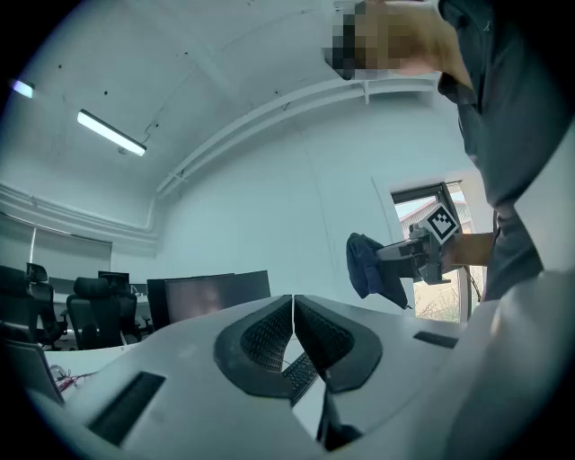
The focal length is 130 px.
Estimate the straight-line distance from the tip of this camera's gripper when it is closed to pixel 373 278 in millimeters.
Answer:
234

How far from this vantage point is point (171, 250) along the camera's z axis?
2.15 metres

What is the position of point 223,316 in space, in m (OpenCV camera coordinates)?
(-0.041, 0.055, 0.072)

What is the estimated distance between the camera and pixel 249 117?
4.218 feet

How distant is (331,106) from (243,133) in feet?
4.14

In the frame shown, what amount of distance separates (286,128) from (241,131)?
61.3 centimetres

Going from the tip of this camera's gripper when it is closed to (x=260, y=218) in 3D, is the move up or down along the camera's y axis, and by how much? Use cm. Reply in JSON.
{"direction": "up", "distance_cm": 17.0}

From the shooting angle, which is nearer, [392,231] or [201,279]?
[201,279]

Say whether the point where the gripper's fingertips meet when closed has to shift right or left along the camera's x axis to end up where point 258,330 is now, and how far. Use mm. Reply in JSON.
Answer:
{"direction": "left", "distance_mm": 26}

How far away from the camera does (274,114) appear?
1386 millimetres

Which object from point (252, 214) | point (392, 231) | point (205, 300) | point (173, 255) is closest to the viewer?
point (205, 300)

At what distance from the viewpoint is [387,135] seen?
3.620ft

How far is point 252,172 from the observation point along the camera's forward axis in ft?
5.48

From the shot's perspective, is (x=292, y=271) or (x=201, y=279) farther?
(x=292, y=271)

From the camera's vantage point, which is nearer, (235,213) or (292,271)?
(292,271)

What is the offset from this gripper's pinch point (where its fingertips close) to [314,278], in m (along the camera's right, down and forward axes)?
(0.205, 0.358, 0.968)

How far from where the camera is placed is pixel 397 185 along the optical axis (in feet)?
3.28

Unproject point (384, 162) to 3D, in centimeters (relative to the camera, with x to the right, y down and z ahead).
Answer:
(92.0, -64.9, 106.5)

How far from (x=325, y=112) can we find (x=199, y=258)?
106.52 inches

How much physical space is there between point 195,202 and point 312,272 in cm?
226.5

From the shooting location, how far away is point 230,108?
4.860 feet

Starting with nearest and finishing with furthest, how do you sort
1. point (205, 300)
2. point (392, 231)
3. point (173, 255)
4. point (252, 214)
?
point (205, 300) → point (392, 231) → point (252, 214) → point (173, 255)

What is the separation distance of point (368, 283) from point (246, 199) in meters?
1.59

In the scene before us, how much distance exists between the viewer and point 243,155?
6.085 ft

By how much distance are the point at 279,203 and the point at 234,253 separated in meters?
0.78

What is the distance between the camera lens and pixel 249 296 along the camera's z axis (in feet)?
2.05

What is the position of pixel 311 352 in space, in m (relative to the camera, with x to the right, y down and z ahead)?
(0.016, 0.091, 0.079)
